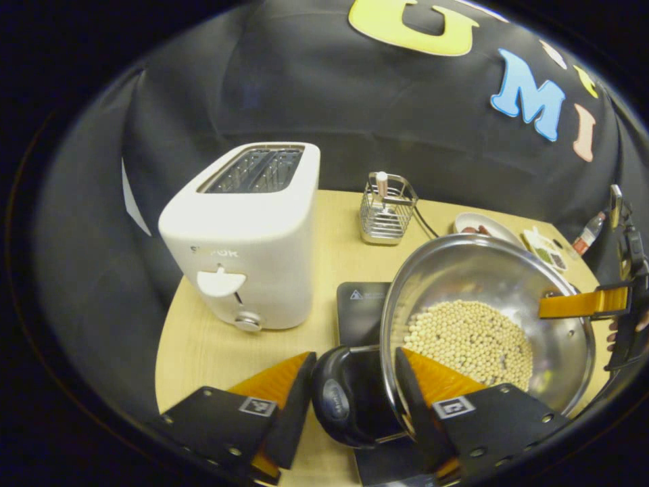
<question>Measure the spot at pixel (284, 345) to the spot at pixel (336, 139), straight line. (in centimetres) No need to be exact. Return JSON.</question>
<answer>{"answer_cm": 30}</answer>
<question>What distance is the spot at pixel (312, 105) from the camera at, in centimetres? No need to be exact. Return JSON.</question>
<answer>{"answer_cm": 24}</answer>
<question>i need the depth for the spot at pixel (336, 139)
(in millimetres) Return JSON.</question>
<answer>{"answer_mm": 281}</answer>
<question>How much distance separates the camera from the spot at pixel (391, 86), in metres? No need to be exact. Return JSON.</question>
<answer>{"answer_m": 0.20}</answer>
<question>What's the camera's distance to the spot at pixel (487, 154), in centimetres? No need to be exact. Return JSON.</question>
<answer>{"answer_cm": 26}</answer>
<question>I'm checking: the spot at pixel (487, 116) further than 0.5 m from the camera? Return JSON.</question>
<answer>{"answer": false}</answer>
